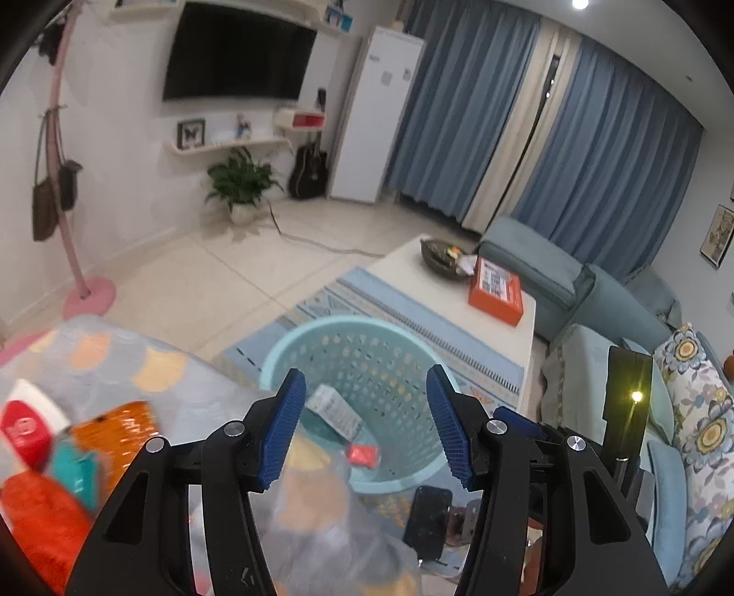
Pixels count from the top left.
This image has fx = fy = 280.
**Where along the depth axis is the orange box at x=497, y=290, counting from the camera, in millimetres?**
The orange box at x=497, y=290 sits about 1024 millimetres away.

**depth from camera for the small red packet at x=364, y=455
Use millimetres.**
Maybe 478 millimetres.

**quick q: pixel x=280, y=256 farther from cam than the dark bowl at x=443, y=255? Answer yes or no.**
yes

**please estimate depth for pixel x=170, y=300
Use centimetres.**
The depth is 114.1 centimetres.

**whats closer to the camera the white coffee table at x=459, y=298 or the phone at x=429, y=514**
Closer: the phone

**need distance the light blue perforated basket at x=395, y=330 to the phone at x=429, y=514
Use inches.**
Around 14.7 inches, point to point.

